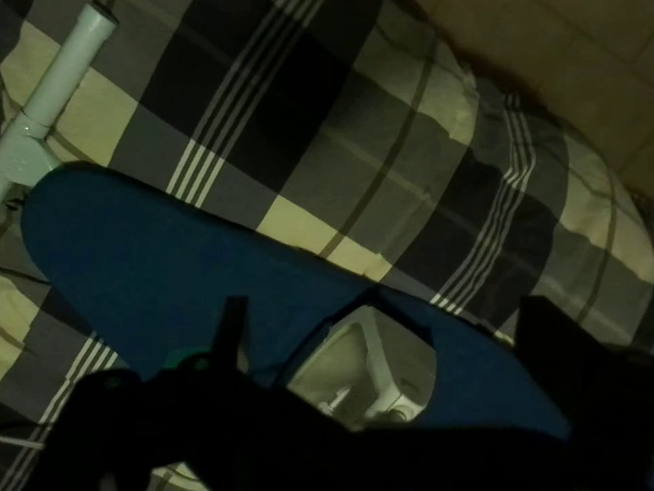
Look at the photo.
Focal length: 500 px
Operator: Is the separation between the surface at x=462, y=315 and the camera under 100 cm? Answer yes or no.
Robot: Yes.
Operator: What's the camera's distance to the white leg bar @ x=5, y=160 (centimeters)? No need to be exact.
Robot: Its depth is about 48 cm.
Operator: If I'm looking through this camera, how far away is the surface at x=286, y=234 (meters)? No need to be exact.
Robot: Roughly 0.50 m.
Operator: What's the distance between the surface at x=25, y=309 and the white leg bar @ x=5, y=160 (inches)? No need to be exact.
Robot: About 6 in.
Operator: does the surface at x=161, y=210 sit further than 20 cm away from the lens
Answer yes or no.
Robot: Yes.
